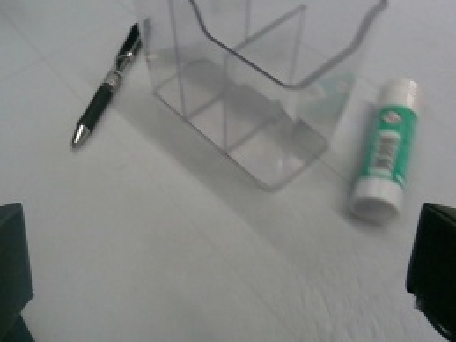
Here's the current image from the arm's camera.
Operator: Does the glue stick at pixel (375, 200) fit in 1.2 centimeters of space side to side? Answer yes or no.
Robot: no
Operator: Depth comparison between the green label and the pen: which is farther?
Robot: the pen
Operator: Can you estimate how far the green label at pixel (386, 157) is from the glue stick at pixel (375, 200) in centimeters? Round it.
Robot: 3 centimeters
